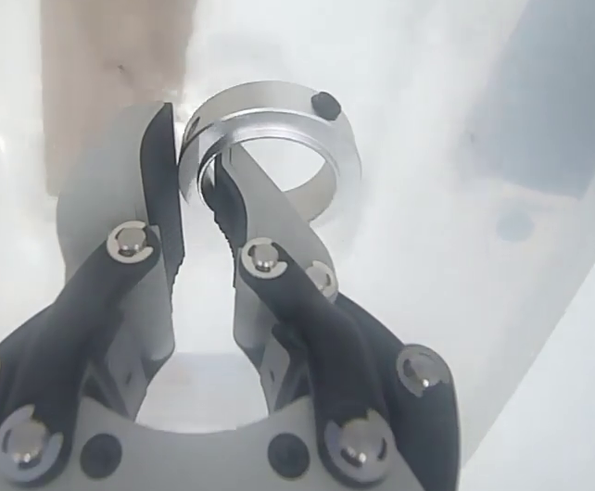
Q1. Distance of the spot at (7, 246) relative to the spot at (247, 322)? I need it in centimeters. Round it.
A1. approximately 20 cm

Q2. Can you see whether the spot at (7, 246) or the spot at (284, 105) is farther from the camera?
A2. the spot at (7, 246)

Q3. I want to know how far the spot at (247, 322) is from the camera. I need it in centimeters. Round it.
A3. approximately 10 cm

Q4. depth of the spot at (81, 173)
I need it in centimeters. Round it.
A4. approximately 10 cm

